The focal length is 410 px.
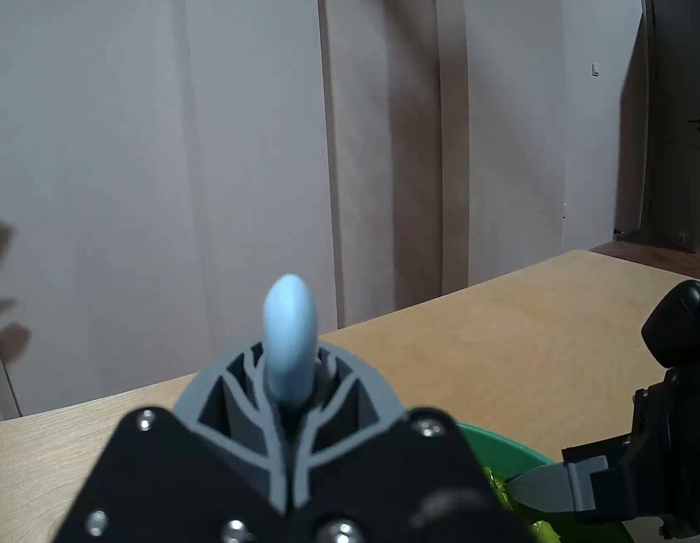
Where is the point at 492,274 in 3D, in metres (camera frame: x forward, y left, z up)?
(2.293, -0.791, -0.026)

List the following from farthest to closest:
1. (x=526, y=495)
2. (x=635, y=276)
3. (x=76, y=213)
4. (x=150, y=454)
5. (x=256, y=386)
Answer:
(x=76, y=213)
(x=635, y=276)
(x=526, y=495)
(x=256, y=386)
(x=150, y=454)

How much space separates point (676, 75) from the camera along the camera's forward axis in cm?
305.0

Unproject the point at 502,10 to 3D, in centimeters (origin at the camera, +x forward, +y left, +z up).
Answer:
(189.3, -80.8, 130.2)

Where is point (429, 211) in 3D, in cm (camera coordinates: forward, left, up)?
(218.6, -43.3, 31.2)

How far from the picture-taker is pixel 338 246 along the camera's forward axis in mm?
1922

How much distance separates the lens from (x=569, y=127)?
2836 millimetres

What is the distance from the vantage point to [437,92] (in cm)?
202.6

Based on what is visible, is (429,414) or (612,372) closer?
(429,414)

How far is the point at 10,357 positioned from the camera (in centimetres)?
125.6

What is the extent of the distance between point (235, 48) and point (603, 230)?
3425mm

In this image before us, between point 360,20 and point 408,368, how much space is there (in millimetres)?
1727

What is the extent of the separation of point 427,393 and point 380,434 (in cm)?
38.0

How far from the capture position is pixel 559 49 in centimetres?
220.9

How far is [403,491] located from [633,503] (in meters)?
0.15

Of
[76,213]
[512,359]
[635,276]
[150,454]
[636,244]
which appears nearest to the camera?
[150,454]

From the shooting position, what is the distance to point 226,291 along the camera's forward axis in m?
1.47

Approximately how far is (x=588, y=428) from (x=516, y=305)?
27.1 centimetres

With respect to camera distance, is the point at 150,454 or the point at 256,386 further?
the point at 256,386

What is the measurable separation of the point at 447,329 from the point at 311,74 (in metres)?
1.21

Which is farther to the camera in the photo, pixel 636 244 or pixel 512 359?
pixel 636 244

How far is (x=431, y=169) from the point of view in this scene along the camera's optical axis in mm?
2129

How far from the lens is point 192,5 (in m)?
1.12
